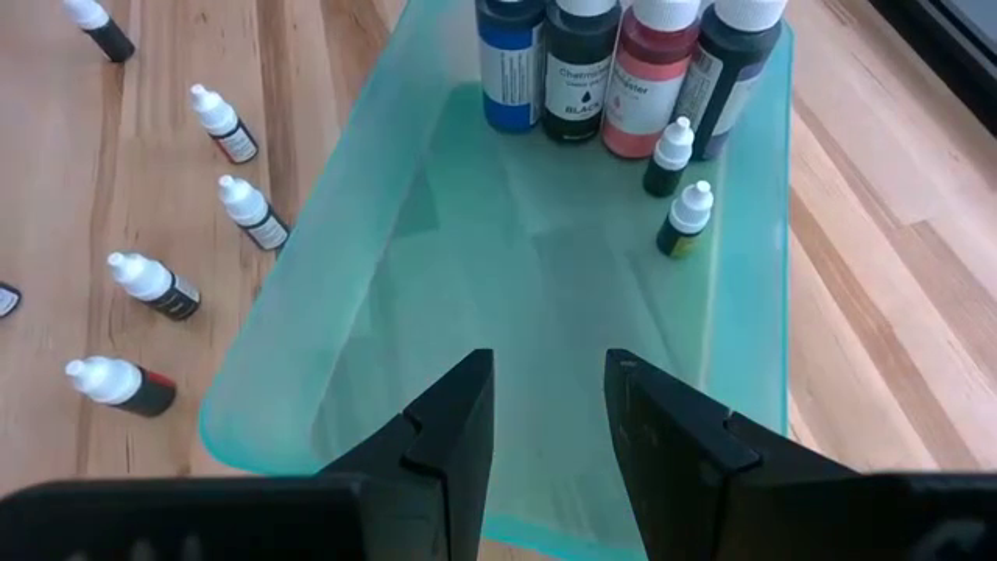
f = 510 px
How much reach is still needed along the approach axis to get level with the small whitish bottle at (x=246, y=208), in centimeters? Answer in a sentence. The approach depth from the fingertips to the small whitish bottle at (x=246, y=208) is about 14 centimeters.
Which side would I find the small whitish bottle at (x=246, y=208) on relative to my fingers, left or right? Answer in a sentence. The small whitish bottle at (x=246, y=208) is positioned to the gripper's left.
